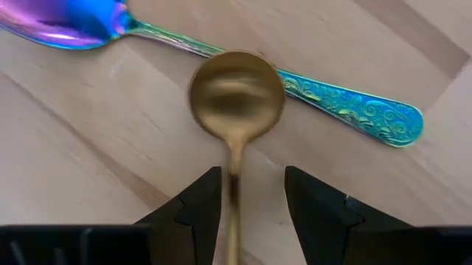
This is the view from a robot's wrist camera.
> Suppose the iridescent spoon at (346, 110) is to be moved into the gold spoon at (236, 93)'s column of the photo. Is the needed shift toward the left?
yes
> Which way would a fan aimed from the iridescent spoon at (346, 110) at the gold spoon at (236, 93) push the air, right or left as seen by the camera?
left
